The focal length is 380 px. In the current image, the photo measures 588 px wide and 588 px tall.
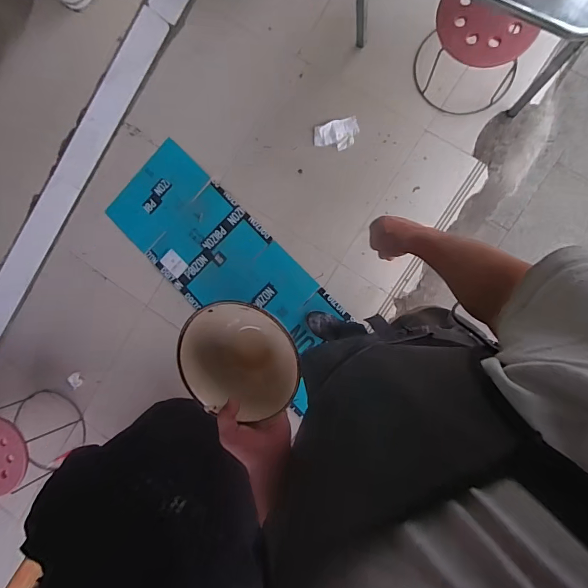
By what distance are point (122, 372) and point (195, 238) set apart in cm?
68.0

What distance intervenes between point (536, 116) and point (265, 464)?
5.027 ft

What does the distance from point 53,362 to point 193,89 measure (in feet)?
4.82

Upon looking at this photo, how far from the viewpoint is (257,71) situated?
1.51m

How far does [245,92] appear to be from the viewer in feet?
4.99

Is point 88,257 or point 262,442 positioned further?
point 88,257

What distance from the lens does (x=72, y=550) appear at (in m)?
0.73

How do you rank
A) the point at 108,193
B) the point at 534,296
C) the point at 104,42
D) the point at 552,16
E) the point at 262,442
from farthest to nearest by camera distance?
the point at 104,42, the point at 108,193, the point at 552,16, the point at 262,442, the point at 534,296

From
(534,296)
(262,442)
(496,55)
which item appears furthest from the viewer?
(496,55)

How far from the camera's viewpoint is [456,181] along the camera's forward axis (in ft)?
4.63

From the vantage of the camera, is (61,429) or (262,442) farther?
(61,429)

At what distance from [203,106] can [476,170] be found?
1.11 m

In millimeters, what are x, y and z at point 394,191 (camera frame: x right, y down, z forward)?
(388, -393, 1454)

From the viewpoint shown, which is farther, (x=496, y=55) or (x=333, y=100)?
(x=333, y=100)

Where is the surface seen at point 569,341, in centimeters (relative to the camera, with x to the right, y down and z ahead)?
(19.5, 3.4, 26.7)

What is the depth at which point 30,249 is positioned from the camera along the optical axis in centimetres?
169.1

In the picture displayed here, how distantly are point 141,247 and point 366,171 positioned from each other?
99.1 centimetres

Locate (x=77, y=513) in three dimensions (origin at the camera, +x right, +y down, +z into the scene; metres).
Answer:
(-0.441, 0.447, 0.769)

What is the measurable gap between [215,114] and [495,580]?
66.33 inches

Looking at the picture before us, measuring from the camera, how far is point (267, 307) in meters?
1.50

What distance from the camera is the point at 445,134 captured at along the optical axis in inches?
55.66

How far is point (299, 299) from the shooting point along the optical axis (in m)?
1.51

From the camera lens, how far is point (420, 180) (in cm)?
143.9
